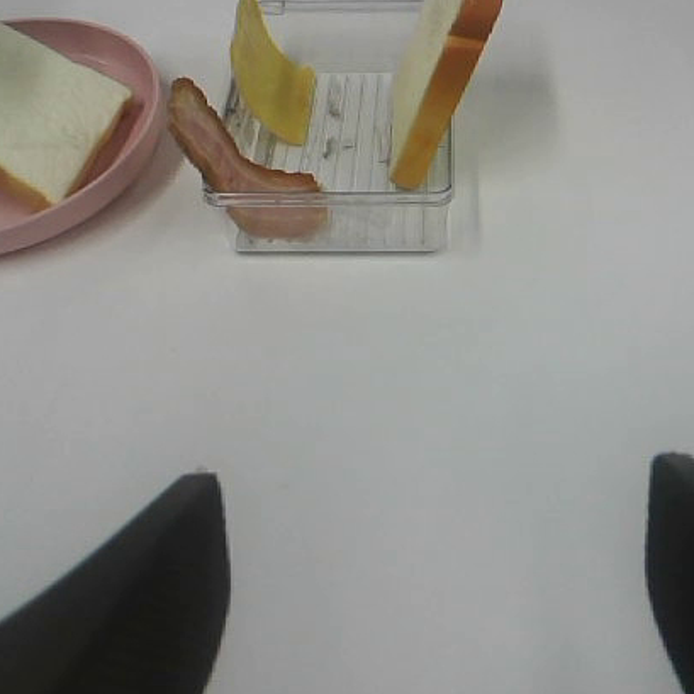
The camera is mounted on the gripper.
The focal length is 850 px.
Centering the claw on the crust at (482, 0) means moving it 0.033 m to the right and 0.062 m up.
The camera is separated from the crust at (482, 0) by 0.397 m.
